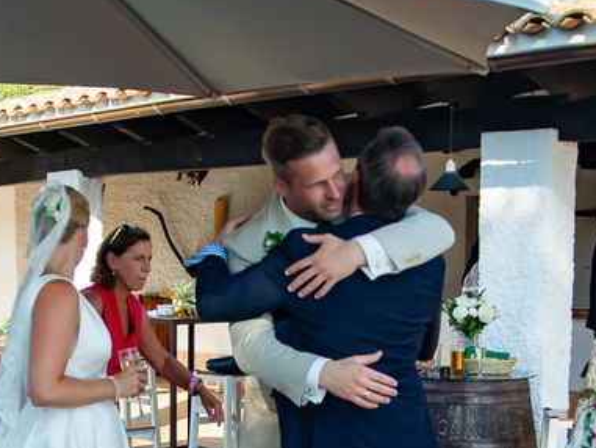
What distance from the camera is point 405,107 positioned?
21.2 feet

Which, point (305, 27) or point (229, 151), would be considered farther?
point (229, 151)

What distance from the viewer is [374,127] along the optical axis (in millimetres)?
6809

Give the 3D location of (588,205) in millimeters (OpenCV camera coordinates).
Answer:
(2970, -176, 10395)

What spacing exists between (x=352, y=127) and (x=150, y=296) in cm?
559

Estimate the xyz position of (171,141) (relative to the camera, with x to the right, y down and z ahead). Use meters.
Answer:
(-1.05, -0.68, 8.17)

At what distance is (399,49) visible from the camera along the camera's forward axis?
3335 mm

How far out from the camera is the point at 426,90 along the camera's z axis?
5.97 meters

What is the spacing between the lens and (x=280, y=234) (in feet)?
8.80

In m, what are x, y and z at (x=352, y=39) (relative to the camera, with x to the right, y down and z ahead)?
(0.18, -0.61, 3.38)

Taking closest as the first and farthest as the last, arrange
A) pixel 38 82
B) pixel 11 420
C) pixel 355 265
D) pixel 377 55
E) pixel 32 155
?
pixel 355 265
pixel 11 420
pixel 377 55
pixel 38 82
pixel 32 155

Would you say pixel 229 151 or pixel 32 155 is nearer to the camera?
pixel 229 151

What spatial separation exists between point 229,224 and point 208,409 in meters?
1.27

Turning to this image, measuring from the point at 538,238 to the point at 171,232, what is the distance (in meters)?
7.65

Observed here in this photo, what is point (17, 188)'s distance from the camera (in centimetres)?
1353

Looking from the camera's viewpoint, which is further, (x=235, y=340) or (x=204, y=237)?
(x=204, y=237)

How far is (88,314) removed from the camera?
296cm

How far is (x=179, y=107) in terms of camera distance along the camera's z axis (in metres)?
6.96

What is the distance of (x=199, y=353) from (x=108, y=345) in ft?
30.6

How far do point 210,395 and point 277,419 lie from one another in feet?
3.65

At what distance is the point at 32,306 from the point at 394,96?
13.1ft

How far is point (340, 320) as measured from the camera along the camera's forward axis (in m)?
2.40

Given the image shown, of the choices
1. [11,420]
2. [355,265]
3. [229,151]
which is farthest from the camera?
[229,151]
